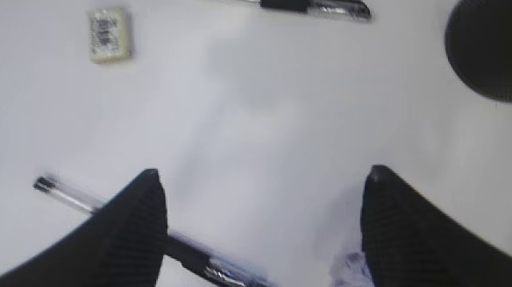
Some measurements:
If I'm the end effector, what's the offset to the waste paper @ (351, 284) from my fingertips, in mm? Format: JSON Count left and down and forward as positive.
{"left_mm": -47, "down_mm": 111, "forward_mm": 60}

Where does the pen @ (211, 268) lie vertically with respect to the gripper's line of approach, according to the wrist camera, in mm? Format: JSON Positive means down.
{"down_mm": 120}

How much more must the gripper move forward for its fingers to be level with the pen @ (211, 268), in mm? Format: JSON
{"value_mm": 82}

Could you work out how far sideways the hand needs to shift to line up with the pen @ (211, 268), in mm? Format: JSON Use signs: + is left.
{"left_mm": 26}

